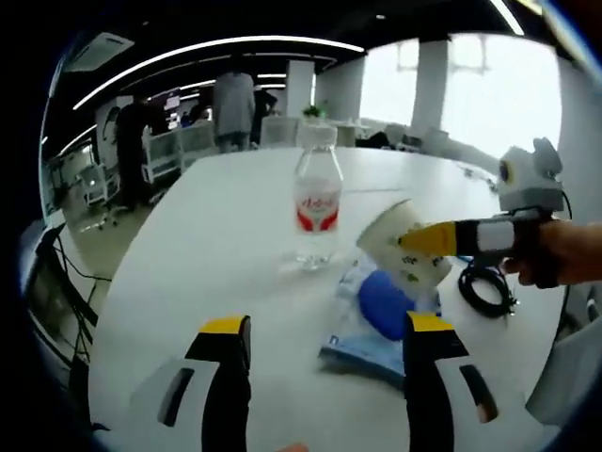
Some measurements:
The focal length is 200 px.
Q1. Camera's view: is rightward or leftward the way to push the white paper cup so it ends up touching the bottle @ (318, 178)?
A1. Leftward.

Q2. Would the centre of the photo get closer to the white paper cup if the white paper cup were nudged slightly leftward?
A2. Yes.

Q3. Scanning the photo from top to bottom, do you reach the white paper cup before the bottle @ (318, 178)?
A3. No.

